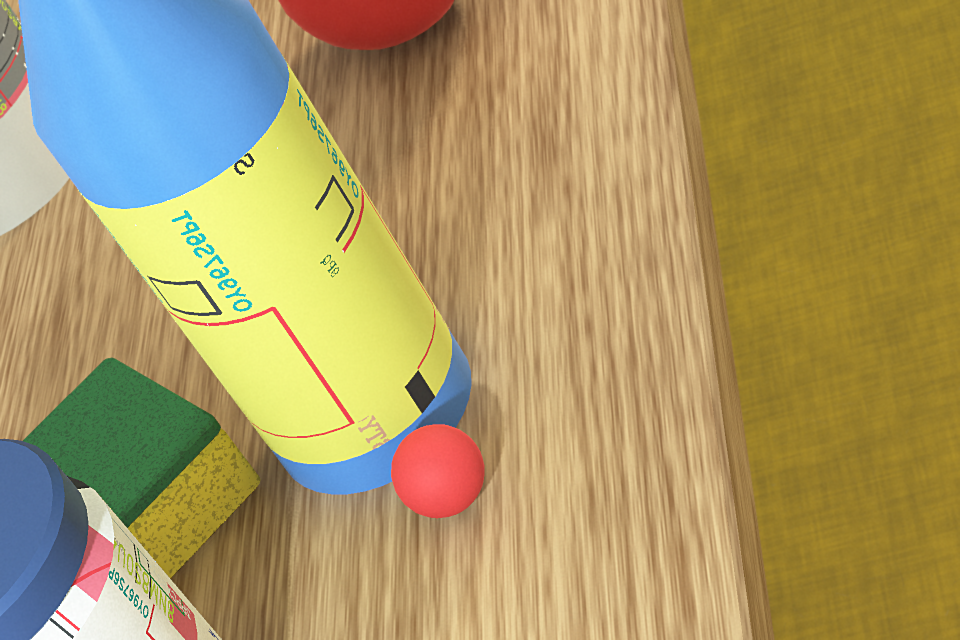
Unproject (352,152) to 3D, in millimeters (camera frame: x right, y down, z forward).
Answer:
(-45, -60, 720)

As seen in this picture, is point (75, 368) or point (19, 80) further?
point (19, 80)

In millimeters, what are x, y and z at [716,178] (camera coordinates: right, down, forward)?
(210, -126, 1793)

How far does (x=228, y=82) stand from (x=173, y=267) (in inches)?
2.25

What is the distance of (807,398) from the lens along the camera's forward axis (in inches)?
62.06

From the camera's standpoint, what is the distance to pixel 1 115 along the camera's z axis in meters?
0.753

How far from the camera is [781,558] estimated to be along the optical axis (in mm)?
1482

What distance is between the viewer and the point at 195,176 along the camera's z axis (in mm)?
516

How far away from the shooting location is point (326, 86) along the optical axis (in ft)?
2.477

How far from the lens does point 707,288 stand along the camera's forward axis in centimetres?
60.8

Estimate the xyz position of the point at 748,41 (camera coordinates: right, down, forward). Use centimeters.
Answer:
(25.4, -26.3, 190.6)

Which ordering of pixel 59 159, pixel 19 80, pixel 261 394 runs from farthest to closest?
1. pixel 19 80
2. pixel 261 394
3. pixel 59 159

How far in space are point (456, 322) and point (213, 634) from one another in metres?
0.148

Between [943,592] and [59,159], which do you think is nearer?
[59,159]

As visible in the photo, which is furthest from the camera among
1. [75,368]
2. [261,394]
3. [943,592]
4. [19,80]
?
[943,592]

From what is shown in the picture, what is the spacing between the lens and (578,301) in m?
0.620

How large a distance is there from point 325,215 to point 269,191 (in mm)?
22

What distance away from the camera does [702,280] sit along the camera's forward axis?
606 mm

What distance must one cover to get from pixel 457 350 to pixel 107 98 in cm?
15.2

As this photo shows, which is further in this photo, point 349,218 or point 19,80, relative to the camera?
point 19,80

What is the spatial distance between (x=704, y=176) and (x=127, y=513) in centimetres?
22.2

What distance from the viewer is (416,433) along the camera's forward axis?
1.871 feet
